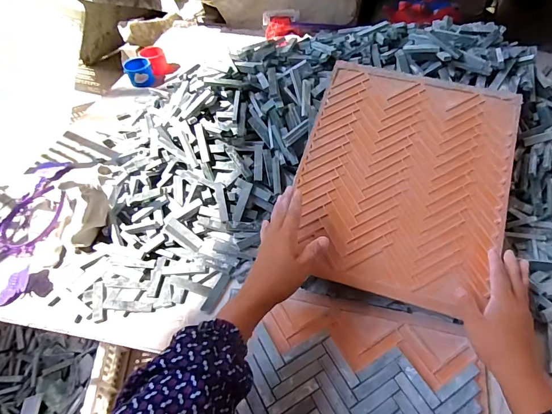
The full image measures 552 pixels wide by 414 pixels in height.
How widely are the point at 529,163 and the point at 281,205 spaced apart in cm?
41.2

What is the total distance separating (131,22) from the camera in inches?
47.31

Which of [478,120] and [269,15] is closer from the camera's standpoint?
[478,120]

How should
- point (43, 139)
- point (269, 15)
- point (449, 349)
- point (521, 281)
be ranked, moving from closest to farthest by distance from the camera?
point (521, 281)
point (449, 349)
point (269, 15)
point (43, 139)

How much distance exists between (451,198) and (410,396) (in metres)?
0.267

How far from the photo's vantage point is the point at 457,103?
0.527 m

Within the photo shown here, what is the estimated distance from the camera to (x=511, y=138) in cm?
49.2

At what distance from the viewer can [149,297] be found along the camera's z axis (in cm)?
52.0

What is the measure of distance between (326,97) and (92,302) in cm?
47.1

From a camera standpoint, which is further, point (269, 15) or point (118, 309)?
point (269, 15)

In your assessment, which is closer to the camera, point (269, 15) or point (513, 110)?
point (513, 110)

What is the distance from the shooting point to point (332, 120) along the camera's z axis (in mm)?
558

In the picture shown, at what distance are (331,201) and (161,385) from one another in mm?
318

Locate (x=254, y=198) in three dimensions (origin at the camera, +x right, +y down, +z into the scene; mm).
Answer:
(-33, -15, 576)

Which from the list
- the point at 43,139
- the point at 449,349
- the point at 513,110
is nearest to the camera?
the point at 449,349

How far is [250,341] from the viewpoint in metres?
0.470

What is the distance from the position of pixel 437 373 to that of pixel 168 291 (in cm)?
38.3

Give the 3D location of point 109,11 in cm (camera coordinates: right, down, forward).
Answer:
(-66.2, -78.4, 145.6)

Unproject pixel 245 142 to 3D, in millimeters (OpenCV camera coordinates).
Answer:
(-49, -108, 591)

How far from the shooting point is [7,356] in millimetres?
859

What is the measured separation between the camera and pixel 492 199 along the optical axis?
47.0cm

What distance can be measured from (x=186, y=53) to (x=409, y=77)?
2.159ft

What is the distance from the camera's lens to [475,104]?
1.712ft
